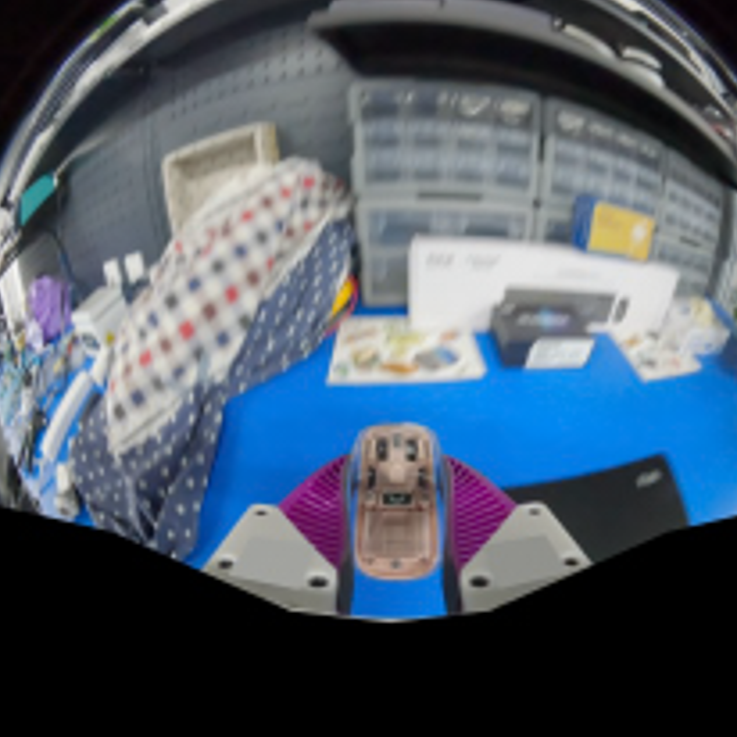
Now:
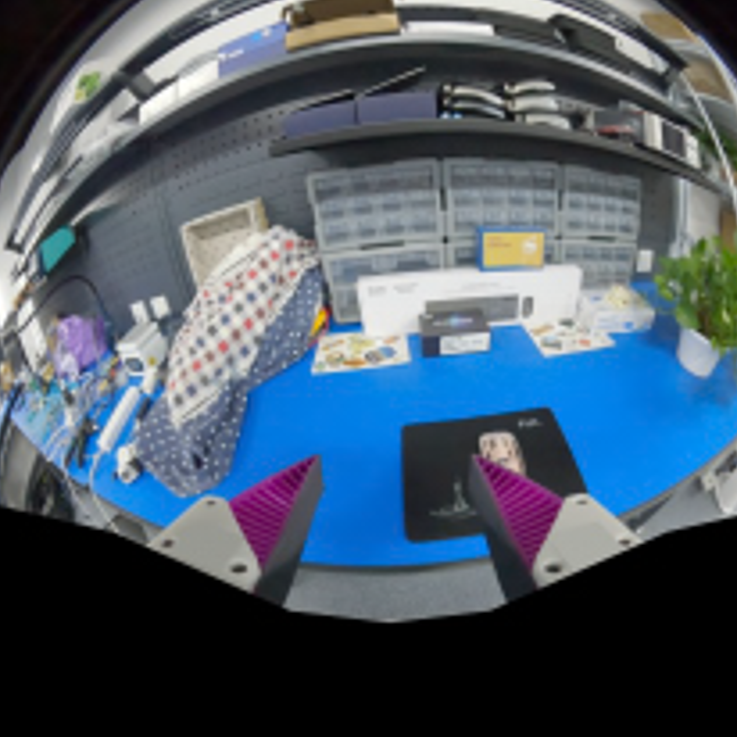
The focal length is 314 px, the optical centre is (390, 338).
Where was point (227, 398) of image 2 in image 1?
[190, 416]
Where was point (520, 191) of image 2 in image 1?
[627, 163]
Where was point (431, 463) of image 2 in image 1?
hidden
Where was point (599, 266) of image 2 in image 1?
[682, 273]
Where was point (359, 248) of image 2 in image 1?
[416, 196]
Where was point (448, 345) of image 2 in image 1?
[541, 354]
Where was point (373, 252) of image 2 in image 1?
[436, 204]
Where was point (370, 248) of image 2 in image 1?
[432, 198]
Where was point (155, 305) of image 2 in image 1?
[129, 265]
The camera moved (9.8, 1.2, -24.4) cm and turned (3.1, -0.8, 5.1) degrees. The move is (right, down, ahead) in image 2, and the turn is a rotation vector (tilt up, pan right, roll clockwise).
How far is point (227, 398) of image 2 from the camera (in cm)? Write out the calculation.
Match in image 1: (190, 416)
Lens distortion: too large to triangulate
Depth by eye ~ 55.2 cm
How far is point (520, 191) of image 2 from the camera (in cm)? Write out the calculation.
Match in image 1: (627, 163)
Lens distortion: too large to triangulate
Depth by eye ~ 61.4 cm
